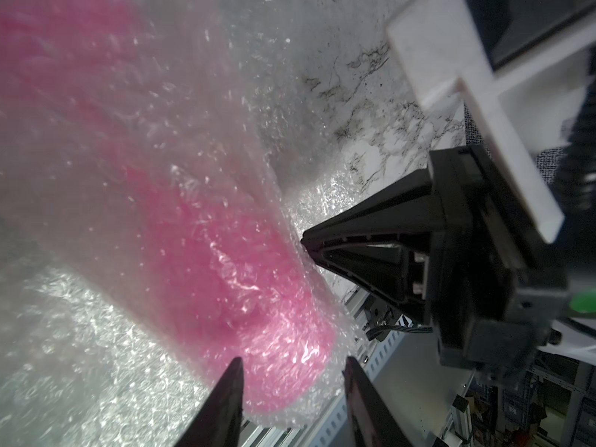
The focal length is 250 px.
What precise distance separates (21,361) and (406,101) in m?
0.387

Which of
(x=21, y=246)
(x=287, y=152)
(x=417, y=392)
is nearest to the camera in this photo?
(x=21, y=246)

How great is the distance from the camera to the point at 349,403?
2.68 inches

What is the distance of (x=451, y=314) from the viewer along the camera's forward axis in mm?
113

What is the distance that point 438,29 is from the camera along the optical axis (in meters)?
0.081

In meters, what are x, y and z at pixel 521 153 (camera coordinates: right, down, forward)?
(0.070, -0.021, 0.082)

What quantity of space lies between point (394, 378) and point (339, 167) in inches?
13.55

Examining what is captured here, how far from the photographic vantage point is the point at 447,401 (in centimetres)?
61.9

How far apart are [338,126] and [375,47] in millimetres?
91

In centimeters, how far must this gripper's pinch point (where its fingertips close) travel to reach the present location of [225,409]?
2.9

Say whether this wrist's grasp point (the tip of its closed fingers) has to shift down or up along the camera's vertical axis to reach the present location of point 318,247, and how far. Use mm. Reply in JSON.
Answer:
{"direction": "up", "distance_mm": 38}

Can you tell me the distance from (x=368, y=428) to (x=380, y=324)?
0.290 metres

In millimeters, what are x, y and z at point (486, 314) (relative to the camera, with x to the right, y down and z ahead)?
(67, 30, 91)

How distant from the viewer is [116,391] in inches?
5.97

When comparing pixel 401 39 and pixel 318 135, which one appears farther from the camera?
pixel 318 135

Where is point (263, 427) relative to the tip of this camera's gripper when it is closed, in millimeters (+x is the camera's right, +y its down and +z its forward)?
(-31, 133, 142)

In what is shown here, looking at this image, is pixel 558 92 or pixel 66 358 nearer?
pixel 558 92

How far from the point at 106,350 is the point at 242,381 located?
0.112 m

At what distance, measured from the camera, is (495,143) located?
8.6cm

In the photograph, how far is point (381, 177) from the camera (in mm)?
300

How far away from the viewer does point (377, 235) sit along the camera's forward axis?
0.425 feet

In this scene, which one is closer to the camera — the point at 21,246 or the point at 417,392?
the point at 21,246

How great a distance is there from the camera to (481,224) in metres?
0.105

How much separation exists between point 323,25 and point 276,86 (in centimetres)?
7.1

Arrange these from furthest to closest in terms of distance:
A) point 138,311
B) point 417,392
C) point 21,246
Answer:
point 417,392 → point 138,311 → point 21,246

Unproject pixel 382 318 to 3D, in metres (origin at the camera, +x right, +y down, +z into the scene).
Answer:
(0.109, 0.117, 0.329)

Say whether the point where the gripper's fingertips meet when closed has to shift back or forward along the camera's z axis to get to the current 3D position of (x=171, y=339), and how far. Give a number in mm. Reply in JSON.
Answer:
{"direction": "forward", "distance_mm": 67}
